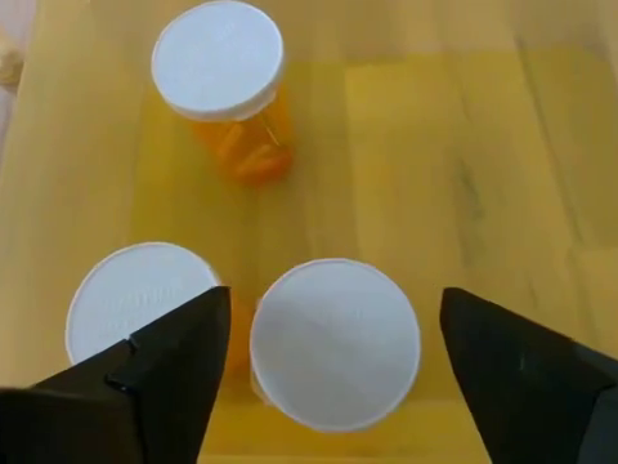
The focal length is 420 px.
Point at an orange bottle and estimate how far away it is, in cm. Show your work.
Pixel: (219, 47)
Edge pixels: (167, 100), (278, 88)
Size in the image = √((278 - 167)² + (100 - 88)²) = 112 px
Actual size ≈ 3.4 cm
Depth = focal length × actual size / size in the image = 420 × 3.4 / 112 = 12.8 cm
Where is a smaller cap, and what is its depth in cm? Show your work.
Pixel: (151, 276)
Edge pixels: (65, 326), (193, 252)
Size in the image = √((193 - 65)² + (326 - 252)²) = 148 px
Actual size ≈ 3.8 cm
Depth = focal length × actual size / size in the image = 420 × 3.8 / 148 = 10.8 cm
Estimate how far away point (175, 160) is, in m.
0.20
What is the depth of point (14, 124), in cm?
21.1
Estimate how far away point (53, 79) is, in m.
0.22
